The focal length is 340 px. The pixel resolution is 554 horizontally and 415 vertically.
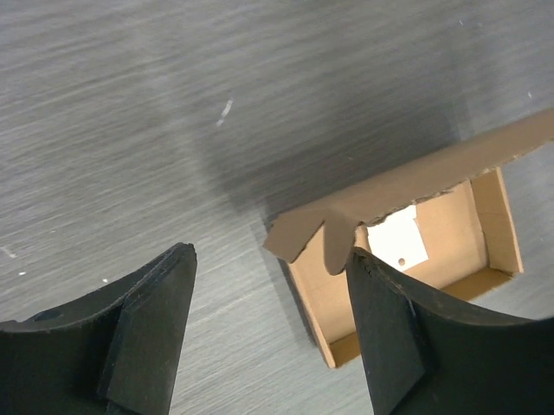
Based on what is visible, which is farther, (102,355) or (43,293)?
(43,293)

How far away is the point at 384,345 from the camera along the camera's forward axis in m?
0.097

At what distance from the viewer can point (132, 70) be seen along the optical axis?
0.804 ft

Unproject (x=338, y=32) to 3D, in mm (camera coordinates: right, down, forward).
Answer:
(51, -147, 281)

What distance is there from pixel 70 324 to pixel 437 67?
0.344m

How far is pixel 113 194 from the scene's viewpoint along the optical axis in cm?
25.3

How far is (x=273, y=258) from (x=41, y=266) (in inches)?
6.95

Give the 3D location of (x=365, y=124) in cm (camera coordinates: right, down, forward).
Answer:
(7.7, -7.5, 29.8)

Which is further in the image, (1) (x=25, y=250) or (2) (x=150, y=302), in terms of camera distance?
(1) (x=25, y=250)

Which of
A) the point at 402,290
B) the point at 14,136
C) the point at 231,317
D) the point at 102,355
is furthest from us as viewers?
the point at 231,317

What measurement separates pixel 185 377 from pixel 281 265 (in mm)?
125

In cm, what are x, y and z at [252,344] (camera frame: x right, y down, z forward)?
(-2.2, 11.9, 29.9)

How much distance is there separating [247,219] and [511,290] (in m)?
0.306

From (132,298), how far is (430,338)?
70mm

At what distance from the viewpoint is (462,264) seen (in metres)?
0.342

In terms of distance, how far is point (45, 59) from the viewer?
23.0cm

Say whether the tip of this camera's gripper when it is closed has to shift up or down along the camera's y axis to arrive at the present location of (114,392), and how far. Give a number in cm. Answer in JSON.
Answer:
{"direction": "down", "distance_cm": 2.2}

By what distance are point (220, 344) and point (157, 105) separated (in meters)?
0.202

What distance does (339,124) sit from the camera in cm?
29.2

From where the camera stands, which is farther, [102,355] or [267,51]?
[267,51]

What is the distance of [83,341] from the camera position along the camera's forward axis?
2.41 inches

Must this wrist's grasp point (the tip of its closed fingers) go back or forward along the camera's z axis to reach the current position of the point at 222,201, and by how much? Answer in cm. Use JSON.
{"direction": "forward", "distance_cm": 12.6}

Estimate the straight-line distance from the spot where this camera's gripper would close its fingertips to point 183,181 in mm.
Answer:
141

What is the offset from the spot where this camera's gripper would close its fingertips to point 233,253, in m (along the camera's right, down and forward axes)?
(-0.034, 0.019, 0.134)

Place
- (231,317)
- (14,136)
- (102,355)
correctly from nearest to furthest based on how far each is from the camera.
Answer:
(102,355) → (14,136) → (231,317)

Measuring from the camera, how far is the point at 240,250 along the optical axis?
0.284 metres

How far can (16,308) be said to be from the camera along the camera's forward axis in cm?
24.6
